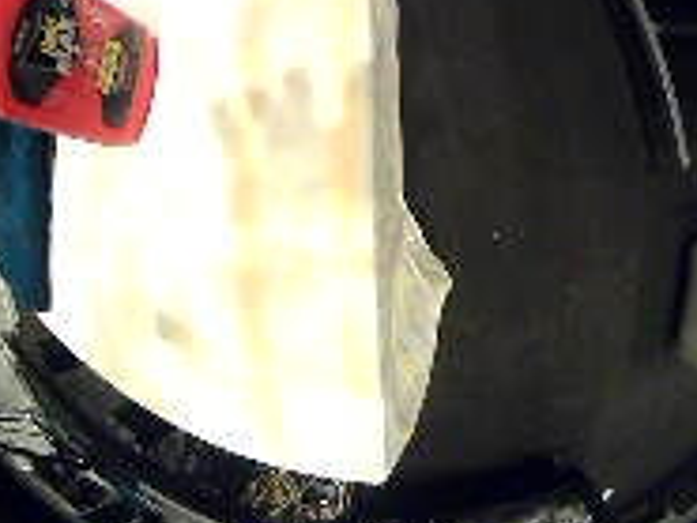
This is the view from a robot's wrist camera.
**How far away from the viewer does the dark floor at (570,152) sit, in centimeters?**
It's about 66.4 cm away.

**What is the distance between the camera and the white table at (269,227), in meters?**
I'd estimate 0.181 m.

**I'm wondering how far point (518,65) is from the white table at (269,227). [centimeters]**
Somewhere around 88.9 cm.

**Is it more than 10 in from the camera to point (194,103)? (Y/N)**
N.

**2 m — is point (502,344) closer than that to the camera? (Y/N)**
Y.

